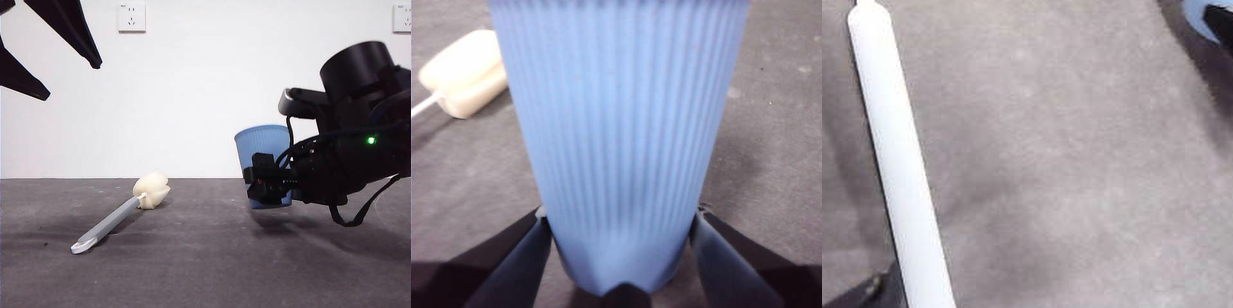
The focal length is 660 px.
[request] Give the depth of the brush at pixel (902, 166) relative to the camera.
[reply] 292 millimetres.
[request] How far is the spot at pixel (1102, 305) from me, looking through this camera?
[reply] 313 millimetres.
[request] is the spot at pixel (972, 247) closer than 400 millimetres to the camera
Answer yes or no.
[reply] Yes.
[request] How far is the spot at pixel (959, 19) from where the picture was taken?
[reply] 356 millimetres.
